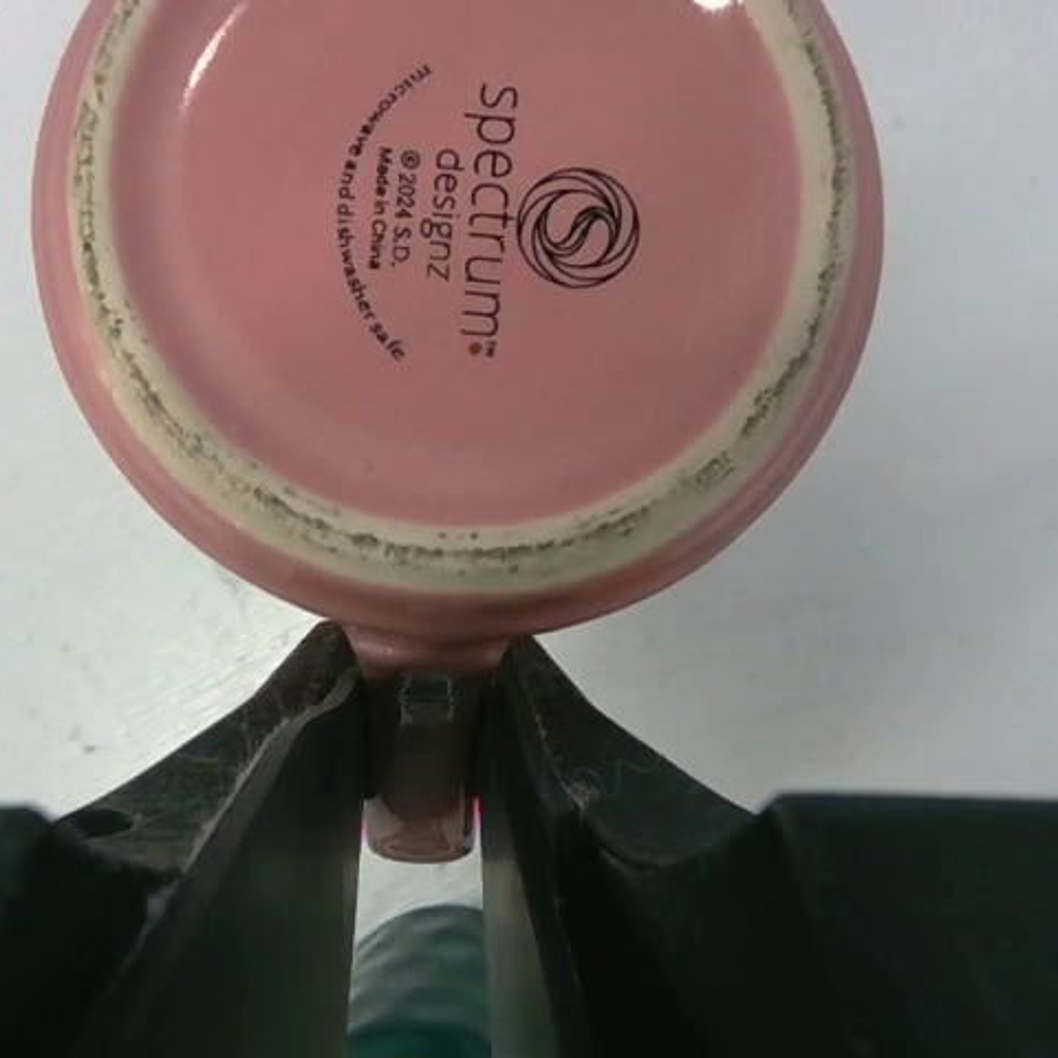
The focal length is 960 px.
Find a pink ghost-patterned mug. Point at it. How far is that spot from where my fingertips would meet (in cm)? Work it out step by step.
Where the fingertips would meet: pixel (420, 645), depth ≈ 14.9 cm
Pink ghost-patterned mug: pixel (457, 243), depth ≈ 9.6 cm
Forward = object depth − fingertip depth = 9.6 − 14.9 = -5.3 cm
Right of the fingertips ≈ 0.5 cm
Down from the fingertips ≈ -4.7 cm
Distance = √(forward² + right² + down²) = √((-5.3)² + 0.5² + (-4.7)²) = 7.1 cm
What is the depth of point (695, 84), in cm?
9.5
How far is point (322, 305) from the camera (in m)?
0.096
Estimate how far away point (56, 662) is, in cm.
34.4
